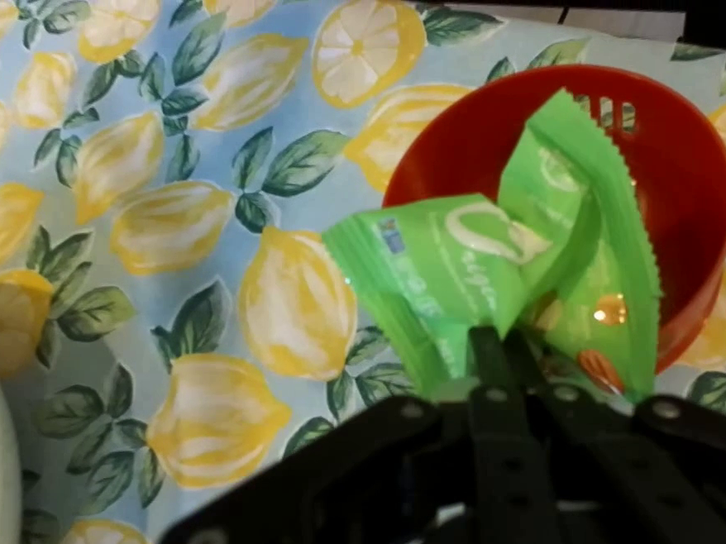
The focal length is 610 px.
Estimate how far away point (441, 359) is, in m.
0.17
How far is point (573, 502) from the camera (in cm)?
10.5
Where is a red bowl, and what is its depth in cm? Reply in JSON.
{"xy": [672, 147], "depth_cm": 22.4}
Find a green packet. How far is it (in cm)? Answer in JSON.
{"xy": [459, 263], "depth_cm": 16.4}
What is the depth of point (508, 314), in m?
0.16
